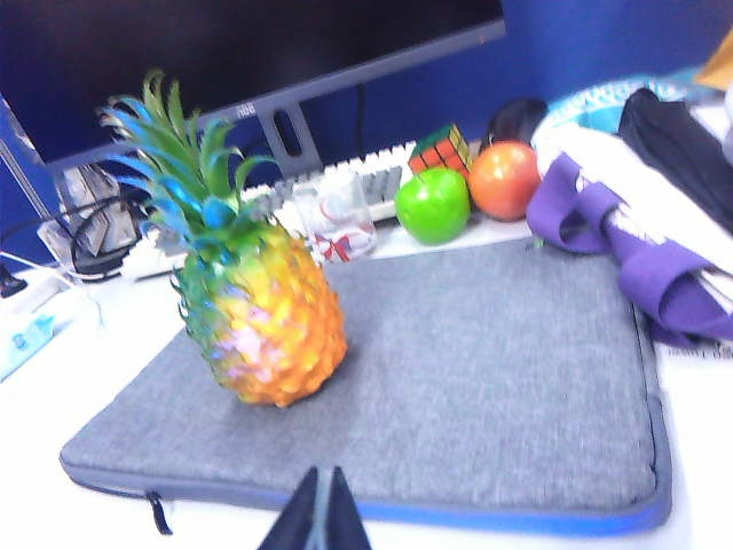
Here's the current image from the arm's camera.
Query: Pick the nearer of pixel (x=324, y=64) and pixel (x=675, y=410).
Result: pixel (x=675, y=410)
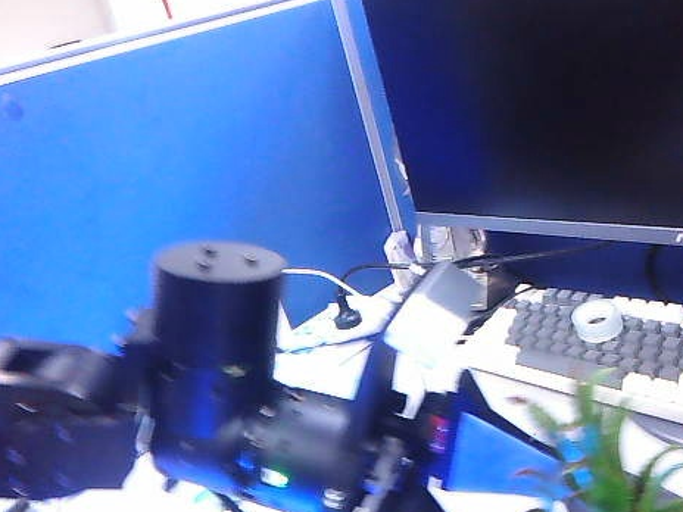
Query: Pick the nearer of pixel (x=225, y=292) and pixel (x=568, y=415).
Result: pixel (x=225, y=292)
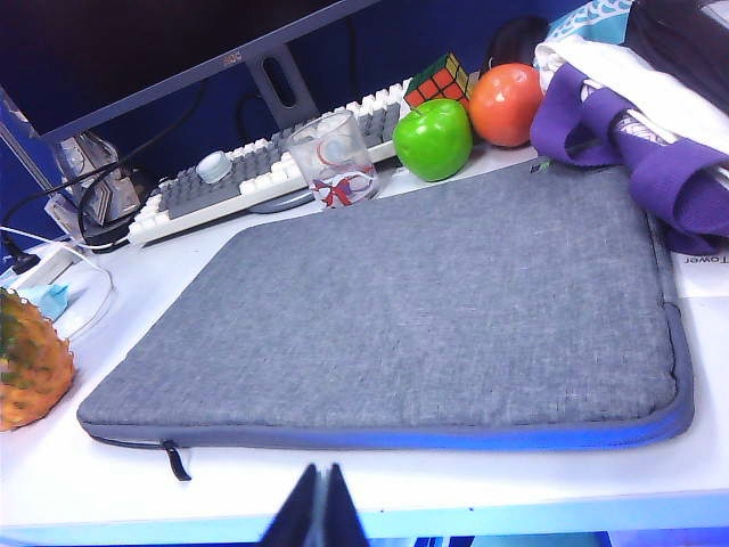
Query: Pick the nearer of pixel (x=371, y=505) and pixel (x=530, y=75).
Result: pixel (x=371, y=505)
